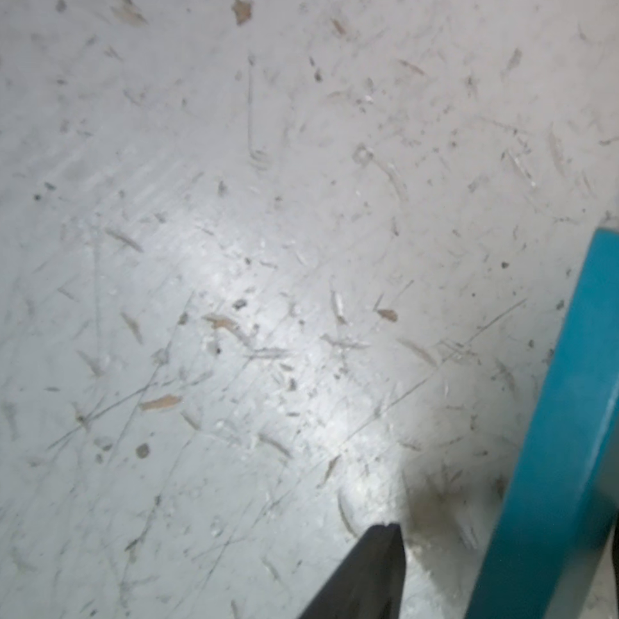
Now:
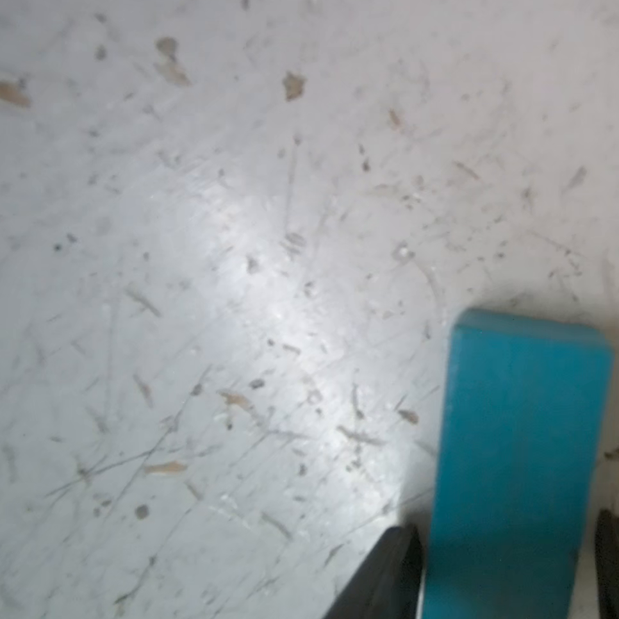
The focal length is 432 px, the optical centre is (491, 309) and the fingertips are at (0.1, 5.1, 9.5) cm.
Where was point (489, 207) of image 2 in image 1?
[436, 99]
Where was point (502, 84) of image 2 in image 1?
out of view
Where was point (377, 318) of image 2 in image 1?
[346, 222]
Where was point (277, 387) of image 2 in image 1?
[260, 305]
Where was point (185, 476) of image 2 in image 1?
[181, 408]
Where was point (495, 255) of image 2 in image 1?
[448, 145]
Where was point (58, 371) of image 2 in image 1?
[49, 320]
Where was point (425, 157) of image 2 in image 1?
[372, 60]
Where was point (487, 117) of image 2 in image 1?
[424, 14]
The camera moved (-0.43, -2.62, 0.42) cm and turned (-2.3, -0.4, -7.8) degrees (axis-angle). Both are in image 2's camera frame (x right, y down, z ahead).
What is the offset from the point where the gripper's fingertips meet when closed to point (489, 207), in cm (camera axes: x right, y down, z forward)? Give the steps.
In image 1: (436, 99)
Lens distortion: small
Corrected for the turn = (436, 99) rotated by (2.3, 0.4, 7.8) degrees = (469, 72)
Disparity in y = 72 - 207 = -135 px
Pixels from centre = 72 - 309 = -237 px
Depth = (focal length · move down - pixels from centre · move ahead) / disparity = (432 · (-2.62) - (-237) · 0.42) / (-135) = (-1131.84 - (-99.54)) / (-135) = -1032.3 / (-135) = 7.6 cm
Right of the camera = (x - centre x) · depth / focal length = (489 - 491) · 7.6 / 432 = 0.0 cm
Down from the camera = (y - centre y) · depth / focal length = (207 - 309) · 7.6 / 432 = -1.8 cm
From the fingertips = (right, down, depth) - fingertips = (0.0, -1.8, 7.6) - (0.1, 5.1, 9.5) = (-0.1, -6.9, -1.9) cm
Between the fingers? no
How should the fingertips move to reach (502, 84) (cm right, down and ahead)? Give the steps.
In image 1: out of view, so can't triangulate
Depth ≈ 7.7 cm
Right of the camera ≈ 0.2 cm
Down from the camera ≈ -3.8 cm
From the fingertips = (right, down, depth) - fingertips = (0.2, -3.8, 7.7) - (0.1, 5.1, 9.5) = (0.1, -8.9, -1.8) cm
Between the fingers? no
